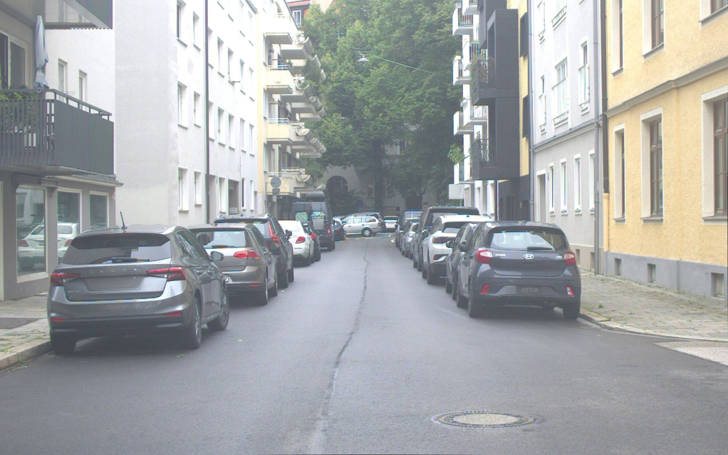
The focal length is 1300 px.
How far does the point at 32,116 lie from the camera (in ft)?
71.9

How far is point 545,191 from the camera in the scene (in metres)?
43.2

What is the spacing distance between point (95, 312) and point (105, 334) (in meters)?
0.29

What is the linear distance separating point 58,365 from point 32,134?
8.27 meters

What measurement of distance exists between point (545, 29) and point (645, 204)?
1690 cm

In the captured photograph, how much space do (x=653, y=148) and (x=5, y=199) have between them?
12.8 meters

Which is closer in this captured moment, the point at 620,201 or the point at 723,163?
the point at 723,163

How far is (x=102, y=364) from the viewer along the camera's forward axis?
46.6 ft

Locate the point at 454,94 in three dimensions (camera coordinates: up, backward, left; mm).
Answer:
(7643, -78066, -5609)

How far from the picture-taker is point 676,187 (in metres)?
24.5

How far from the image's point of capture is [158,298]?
47.8ft

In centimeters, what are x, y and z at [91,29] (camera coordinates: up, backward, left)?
(362, -2439, 508)

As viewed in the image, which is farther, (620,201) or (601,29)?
(601,29)

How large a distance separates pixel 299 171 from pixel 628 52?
165 feet

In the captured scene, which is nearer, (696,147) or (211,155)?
(696,147)

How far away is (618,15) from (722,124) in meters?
9.09

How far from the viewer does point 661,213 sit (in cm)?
2647

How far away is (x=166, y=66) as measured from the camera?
134 feet

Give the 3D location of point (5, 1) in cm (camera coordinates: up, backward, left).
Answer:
(362, -2141, 587)

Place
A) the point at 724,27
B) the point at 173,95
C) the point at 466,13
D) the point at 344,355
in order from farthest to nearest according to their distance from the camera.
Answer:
the point at 466,13 > the point at 173,95 > the point at 724,27 > the point at 344,355

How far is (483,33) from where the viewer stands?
224 feet

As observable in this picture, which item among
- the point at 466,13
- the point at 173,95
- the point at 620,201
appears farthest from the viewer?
the point at 466,13

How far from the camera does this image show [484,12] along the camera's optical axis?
61.5 m
